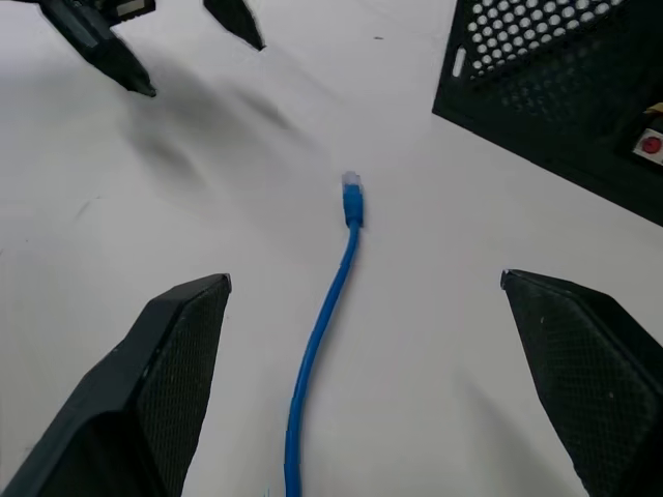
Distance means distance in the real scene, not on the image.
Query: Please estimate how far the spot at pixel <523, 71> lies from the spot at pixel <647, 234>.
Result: 11.8 centimeters
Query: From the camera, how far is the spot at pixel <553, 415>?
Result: 8.1 centimeters
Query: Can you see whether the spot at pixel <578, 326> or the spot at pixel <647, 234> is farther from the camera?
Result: the spot at pixel <647, 234>
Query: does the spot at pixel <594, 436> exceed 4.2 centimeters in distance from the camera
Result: yes
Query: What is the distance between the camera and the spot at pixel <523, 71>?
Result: 24.8 centimeters
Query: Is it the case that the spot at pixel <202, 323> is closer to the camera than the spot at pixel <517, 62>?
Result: yes
